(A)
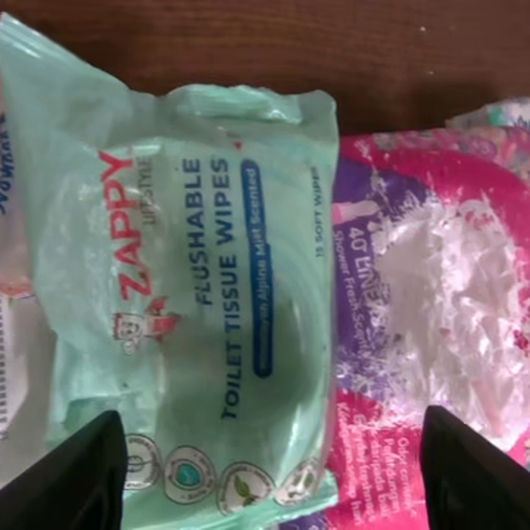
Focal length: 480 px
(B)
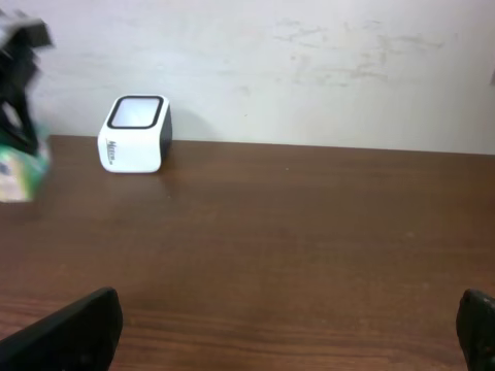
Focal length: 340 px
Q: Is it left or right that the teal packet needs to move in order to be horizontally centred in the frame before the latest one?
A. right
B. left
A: A
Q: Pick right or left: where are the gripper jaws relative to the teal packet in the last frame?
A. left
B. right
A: B
